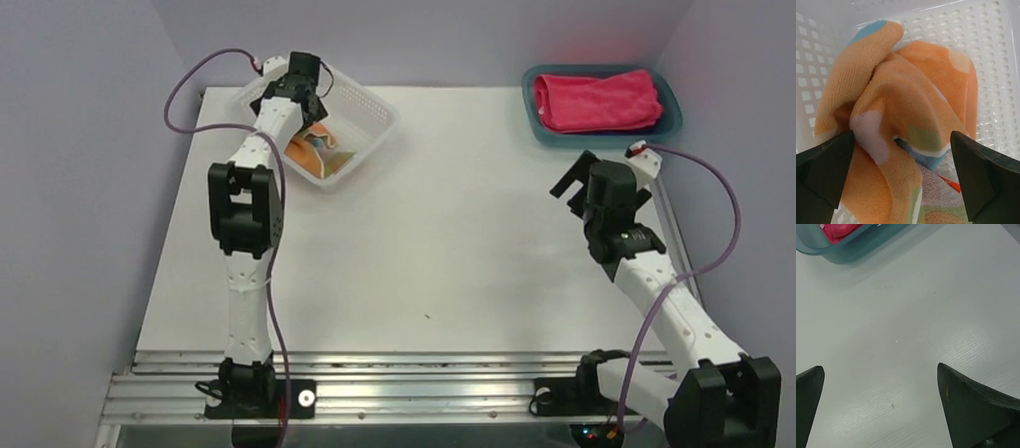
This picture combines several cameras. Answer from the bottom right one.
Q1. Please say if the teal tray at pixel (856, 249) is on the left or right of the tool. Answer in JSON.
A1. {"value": "left"}

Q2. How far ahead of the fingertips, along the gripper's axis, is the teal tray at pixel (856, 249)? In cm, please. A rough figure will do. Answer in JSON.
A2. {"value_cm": 28}

